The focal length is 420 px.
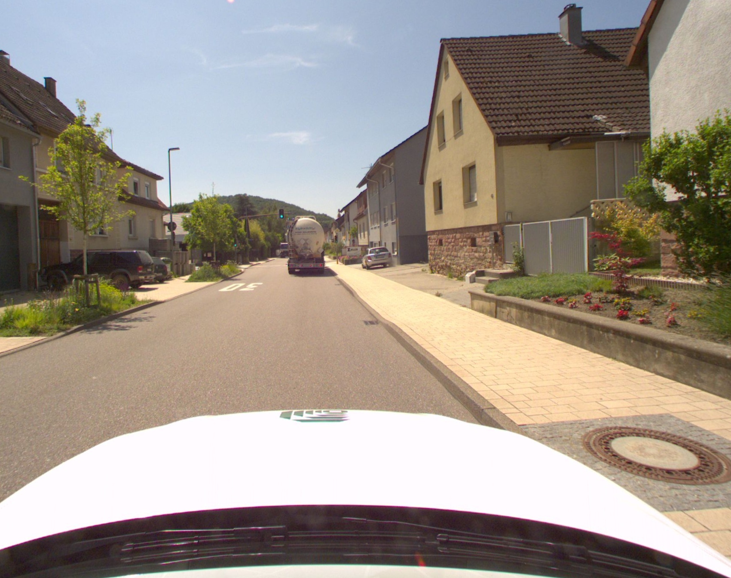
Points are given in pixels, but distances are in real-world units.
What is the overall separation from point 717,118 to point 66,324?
12060mm

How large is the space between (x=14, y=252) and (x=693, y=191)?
69.4 ft

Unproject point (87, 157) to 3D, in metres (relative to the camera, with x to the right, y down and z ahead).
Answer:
(-7.12, -3.29, 9.53)

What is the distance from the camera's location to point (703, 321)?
475cm

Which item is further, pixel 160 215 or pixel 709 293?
pixel 160 215

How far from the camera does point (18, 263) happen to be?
1586 centimetres

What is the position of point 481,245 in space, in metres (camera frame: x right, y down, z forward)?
(3.93, -1.52, 15.10)

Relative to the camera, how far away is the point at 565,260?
10.7m

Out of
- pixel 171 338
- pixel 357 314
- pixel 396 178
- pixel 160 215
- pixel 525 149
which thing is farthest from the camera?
pixel 160 215

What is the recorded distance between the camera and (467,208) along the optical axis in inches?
625

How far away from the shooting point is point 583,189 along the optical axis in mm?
13823

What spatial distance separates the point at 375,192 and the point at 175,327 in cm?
3026

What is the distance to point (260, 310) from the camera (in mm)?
11231

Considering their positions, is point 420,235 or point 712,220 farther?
point 420,235

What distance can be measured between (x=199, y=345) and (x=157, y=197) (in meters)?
28.5

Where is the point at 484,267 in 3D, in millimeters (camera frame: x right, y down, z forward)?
(3978, -784, 15035)

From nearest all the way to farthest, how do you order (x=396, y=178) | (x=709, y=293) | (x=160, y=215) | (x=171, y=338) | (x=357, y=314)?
(x=709, y=293) → (x=171, y=338) → (x=357, y=314) → (x=396, y=178) → (x=160, y=215)

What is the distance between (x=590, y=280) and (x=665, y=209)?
7.14 feet

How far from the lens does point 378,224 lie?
1458 inches

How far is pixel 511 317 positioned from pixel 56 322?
362 inches

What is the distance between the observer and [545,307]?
6.65 metres

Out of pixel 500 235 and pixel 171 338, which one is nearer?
pixel 171 338

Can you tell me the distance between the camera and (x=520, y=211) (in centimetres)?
1366
